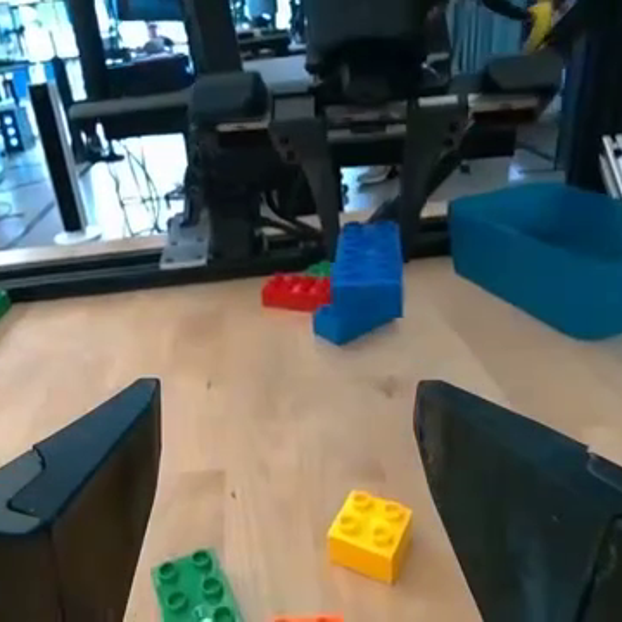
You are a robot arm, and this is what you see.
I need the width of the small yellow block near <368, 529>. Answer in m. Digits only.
0.036
